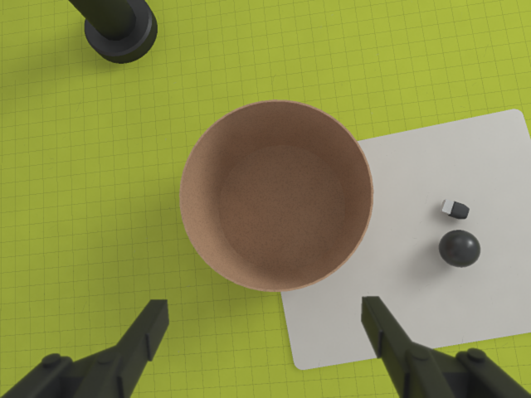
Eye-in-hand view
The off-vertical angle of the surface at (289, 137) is 12 degrees.
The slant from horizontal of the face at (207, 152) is 88 degrees.
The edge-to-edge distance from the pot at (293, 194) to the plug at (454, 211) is 9.9 cm.
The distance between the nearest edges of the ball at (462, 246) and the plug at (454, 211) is 1.5 cm.
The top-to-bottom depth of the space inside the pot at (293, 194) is 10.5 cm.
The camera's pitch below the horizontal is 80 degrees.
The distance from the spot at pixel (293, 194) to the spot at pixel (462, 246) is 18.4 cm.
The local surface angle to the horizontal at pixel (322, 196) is 0 degrees.
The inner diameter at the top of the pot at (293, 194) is 16.9 cm.
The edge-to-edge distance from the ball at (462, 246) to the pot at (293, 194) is 9.4 cm.
